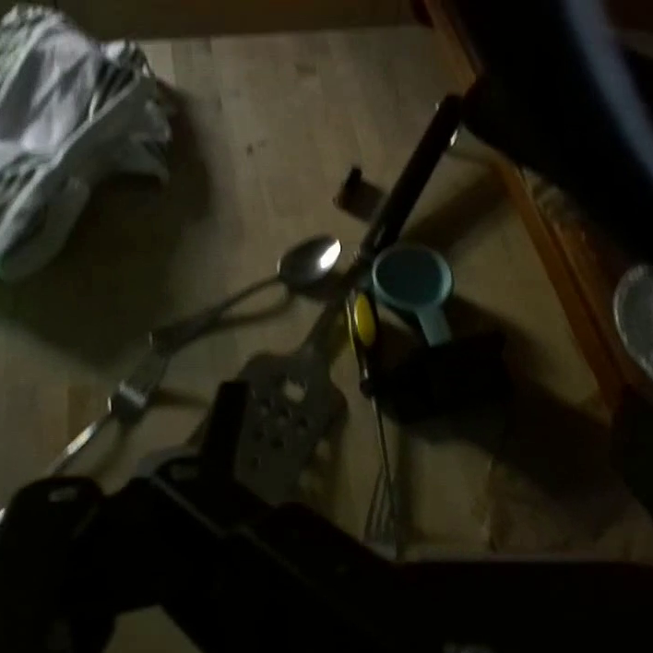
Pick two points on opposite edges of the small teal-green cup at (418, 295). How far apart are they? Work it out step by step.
Actual size: about 6.5 cm
Endpoints: (374, 295), (450, 295)
Apparent size = 450 - 374 = 76 px
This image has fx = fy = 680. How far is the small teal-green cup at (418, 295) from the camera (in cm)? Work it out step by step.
Distance = focal length * actual size / apparent size = 680 * 6.5 / 76 = 58.2 cm
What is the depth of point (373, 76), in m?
0.788
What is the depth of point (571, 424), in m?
0.563
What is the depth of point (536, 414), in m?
0.566
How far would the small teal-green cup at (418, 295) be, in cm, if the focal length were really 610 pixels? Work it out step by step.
Distance = focal length * actual size / apparent size = 610 * 6.5 / 76 = 52.2 cm
